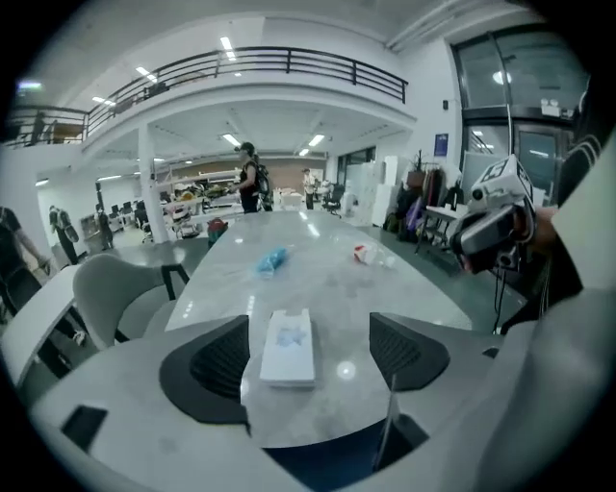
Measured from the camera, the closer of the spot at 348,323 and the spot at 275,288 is the spot at 348,323.
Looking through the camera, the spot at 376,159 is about 3.67 m away.
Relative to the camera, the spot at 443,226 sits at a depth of 2.10 m.
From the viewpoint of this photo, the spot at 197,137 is 2.98 m away.
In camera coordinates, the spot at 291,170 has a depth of 5.35 m.
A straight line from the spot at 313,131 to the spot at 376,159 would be 2.02 m long.
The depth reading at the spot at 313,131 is 3.58 m.
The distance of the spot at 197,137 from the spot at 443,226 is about 6.37 m.
